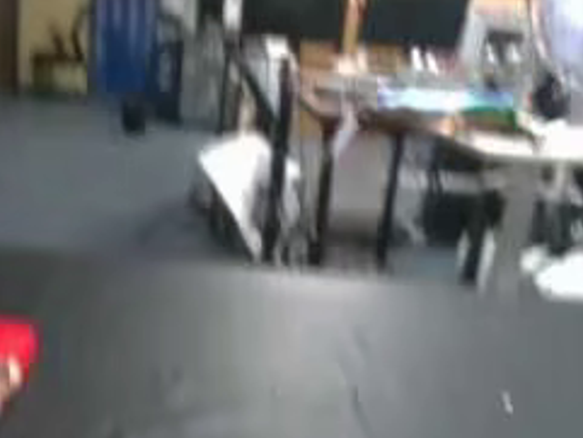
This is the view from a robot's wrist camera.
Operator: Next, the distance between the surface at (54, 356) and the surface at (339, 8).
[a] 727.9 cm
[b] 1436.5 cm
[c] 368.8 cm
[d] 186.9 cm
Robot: d
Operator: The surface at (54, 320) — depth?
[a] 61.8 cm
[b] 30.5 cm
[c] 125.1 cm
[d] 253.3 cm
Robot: a
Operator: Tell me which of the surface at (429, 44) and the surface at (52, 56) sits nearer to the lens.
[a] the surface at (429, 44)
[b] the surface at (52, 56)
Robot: a
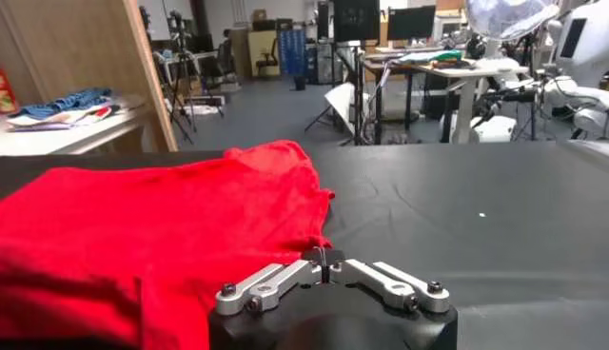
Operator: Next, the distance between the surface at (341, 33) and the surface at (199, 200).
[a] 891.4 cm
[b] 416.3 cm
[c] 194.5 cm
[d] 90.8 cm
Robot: c
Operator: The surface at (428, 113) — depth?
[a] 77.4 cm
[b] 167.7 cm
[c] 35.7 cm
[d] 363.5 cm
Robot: d
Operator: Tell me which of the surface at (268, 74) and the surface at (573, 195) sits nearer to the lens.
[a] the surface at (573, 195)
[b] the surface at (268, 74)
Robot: a
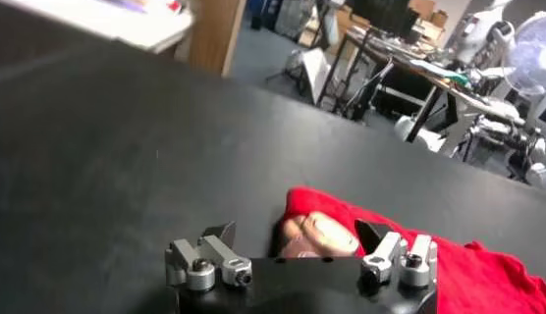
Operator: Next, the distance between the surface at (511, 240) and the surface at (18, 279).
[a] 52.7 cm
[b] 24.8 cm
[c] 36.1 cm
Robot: a
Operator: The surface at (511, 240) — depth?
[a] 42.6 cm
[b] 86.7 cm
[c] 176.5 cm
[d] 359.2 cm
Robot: a
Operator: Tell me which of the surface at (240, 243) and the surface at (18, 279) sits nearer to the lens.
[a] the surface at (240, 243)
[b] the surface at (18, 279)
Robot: b
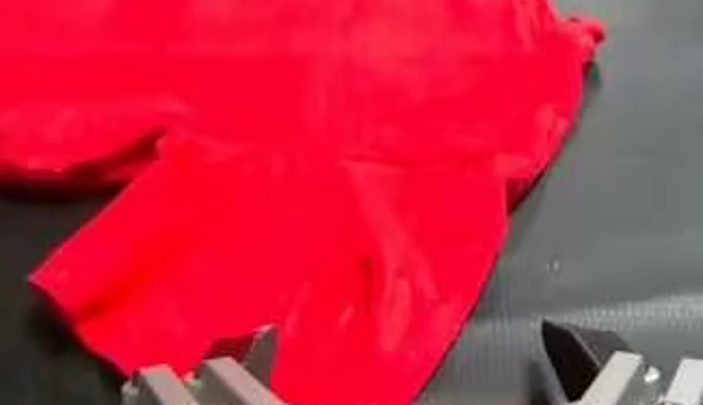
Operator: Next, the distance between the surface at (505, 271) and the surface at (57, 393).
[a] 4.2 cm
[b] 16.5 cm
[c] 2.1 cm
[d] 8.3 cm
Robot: b
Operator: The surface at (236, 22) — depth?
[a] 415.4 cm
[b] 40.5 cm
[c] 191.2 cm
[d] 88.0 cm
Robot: b
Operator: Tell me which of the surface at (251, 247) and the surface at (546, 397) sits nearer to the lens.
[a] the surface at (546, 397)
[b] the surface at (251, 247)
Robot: a
